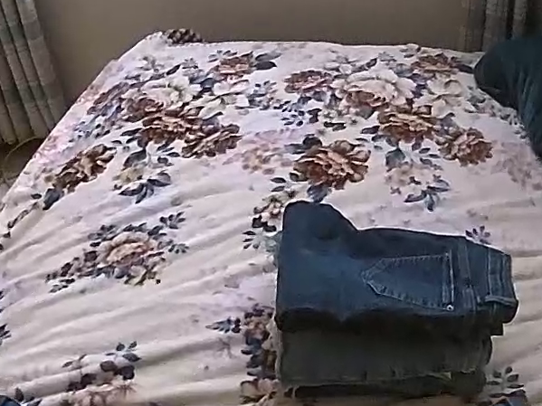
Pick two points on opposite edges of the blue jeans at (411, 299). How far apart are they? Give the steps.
Physical size ≈ 31.0 cm
Edges: (275, 296), (517, 302)
Size in the image = √((517 - 275)² + (302 - 296)²) = 242 px
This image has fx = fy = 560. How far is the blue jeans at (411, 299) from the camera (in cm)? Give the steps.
Depth = focal length × physical size / size in the image = 560 × 31.0 / 242 = 71.7 cm
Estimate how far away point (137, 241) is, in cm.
99.6
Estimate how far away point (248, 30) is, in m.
1.793
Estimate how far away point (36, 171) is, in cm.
124.3
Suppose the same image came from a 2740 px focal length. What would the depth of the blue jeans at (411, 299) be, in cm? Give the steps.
Depth = focal length × physical size / size in the image = 2740 × 31.0 / 242 = 351.0 cm
